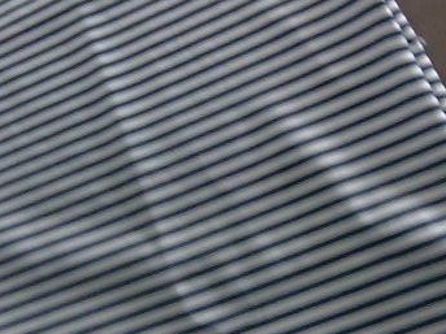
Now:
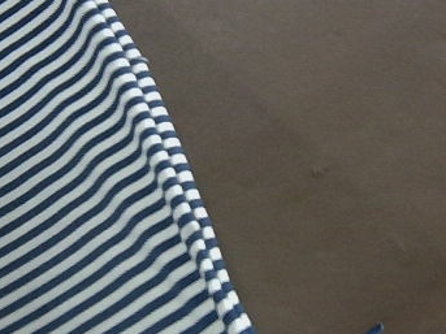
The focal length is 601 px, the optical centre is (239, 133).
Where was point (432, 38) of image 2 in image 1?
out of view
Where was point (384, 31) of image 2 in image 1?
out of view
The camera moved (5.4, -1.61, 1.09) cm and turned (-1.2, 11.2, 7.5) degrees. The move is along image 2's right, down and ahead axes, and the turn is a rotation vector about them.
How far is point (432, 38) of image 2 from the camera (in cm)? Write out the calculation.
Same point in image 1: out of view, so can't triangulate
Estimated depth ≈ 21.5 cm
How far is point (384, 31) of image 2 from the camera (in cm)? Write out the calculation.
Same point in image 1: out of view, so can't triangulate
Estimated depth ≈ 21.6 cm
